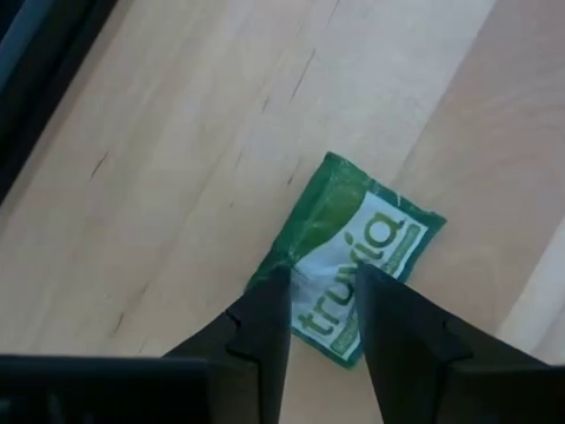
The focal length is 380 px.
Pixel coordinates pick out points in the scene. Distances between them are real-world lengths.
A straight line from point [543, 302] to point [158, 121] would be 4.3 inches long.
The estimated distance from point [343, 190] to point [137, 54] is 2.6 inches.
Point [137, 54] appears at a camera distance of 3.9 inches.
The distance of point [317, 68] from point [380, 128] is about 0.9 inches.
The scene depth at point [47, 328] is 3.9 inches.
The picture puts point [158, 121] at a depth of 3.9 inches.
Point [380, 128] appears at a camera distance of 3.9 inches.
